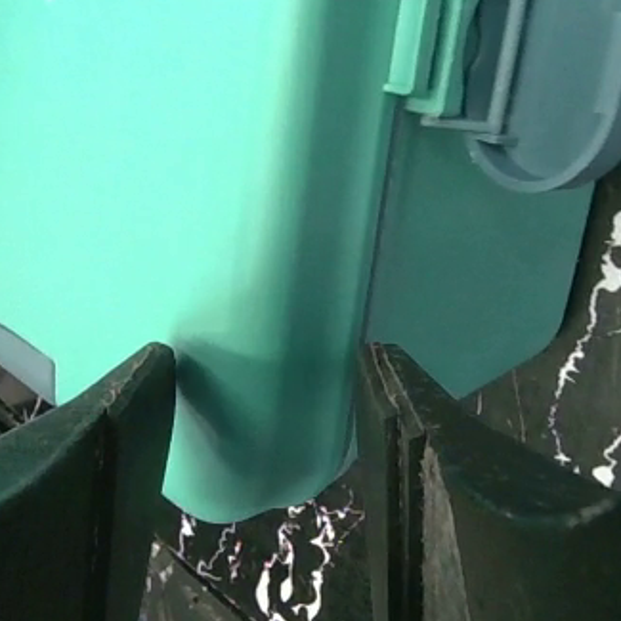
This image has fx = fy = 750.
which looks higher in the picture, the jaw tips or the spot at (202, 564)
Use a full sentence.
In the picture, the jaw tips appear higher than the spot at (202, 564).

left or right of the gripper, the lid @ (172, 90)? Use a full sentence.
To bring the tool in line with the lid @ (172, 90), nudge it left.

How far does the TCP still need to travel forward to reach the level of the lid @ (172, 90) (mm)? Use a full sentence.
Along the tool axis, the lid @ (172, 90) sits beyond the tool tip by 37 mm.

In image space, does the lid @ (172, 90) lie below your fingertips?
No.

